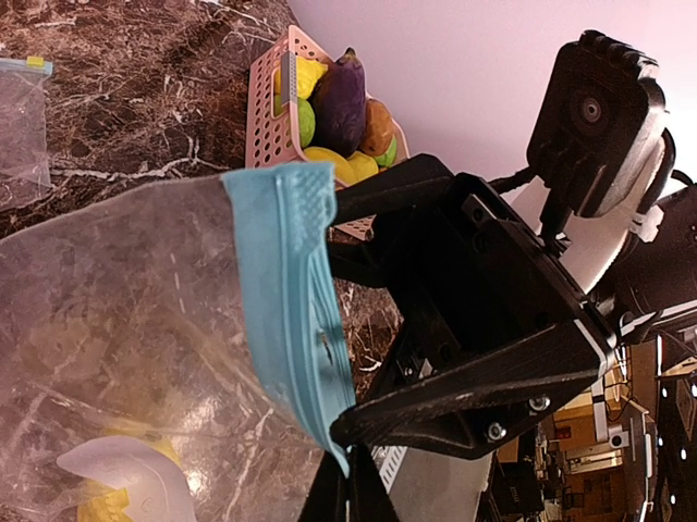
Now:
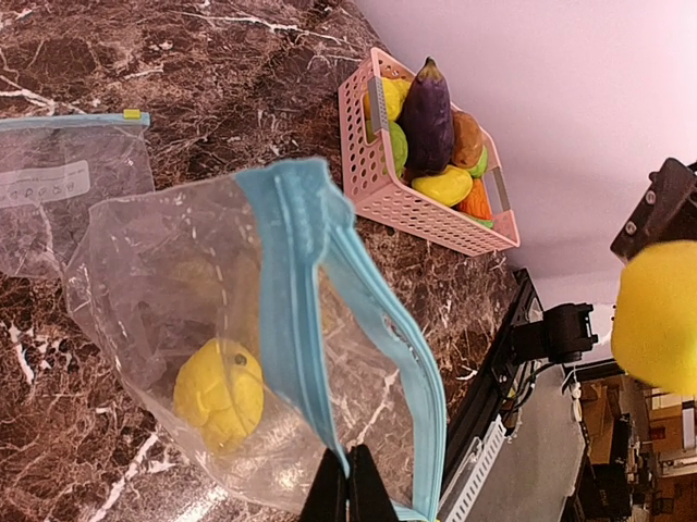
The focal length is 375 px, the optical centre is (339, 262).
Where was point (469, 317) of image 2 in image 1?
[372, 307]
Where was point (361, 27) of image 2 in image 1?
[282, 13]
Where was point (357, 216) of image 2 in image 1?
hidden
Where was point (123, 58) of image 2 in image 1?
[37, 6]
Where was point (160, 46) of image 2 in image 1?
[77, 0]
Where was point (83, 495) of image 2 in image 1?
out of view
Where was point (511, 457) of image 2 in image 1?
[421, 452]
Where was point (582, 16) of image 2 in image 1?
[506, 21]
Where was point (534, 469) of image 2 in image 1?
[445, 464]
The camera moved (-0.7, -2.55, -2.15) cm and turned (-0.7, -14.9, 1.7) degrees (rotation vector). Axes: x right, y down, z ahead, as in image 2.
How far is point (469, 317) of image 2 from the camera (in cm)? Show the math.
In image 1: (372, 307)
Lens distortion: too large to triangulate
Depth ~ 51.8 cm
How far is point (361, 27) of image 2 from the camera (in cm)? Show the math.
In image 1: (282, 13)
Lens distortion: too large to triangulate
Depth ~ 58.2 cm
